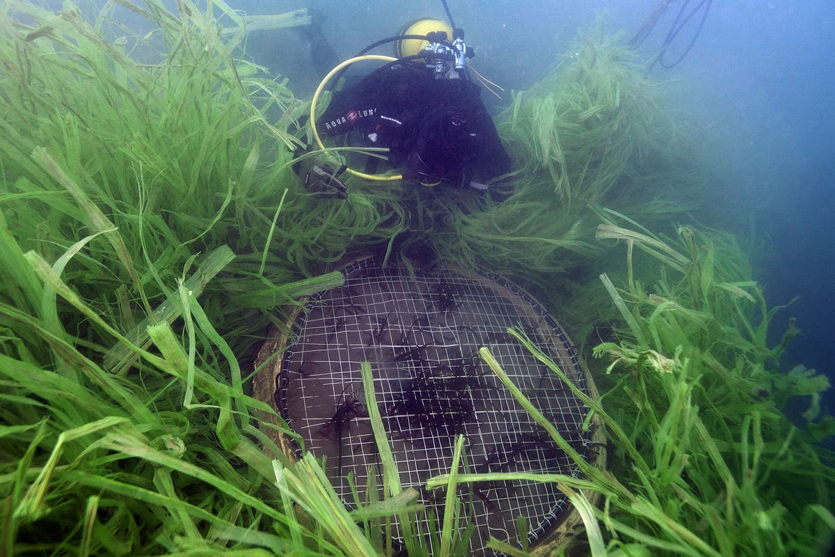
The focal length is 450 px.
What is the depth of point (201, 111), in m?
0.947
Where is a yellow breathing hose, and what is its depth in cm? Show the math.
Position in the image: (317, 99)
Edge pixels: (342, 63), (355, 175)
Apparent span = √((355 - 342)² + (175 - 63)²) = 113 px
Real span ≈ 32.5 cm
Depth = focal length × real span / apparent span = 450 × 32.5 / 113 = 129.4 cm
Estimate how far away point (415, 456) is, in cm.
96.3
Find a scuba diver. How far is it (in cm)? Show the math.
Position in the image: (412, 116)
Edge pixels: (293, 164), (483, 103)
Apparent span = √((483 - 293)² + (164 - 103)²) = 200 px
Real span ≈ 59.6 cm
Depth = focal length × real span / apparent span = 450 × 59.6 / 200 = 134.1 cm
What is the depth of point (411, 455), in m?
0.964
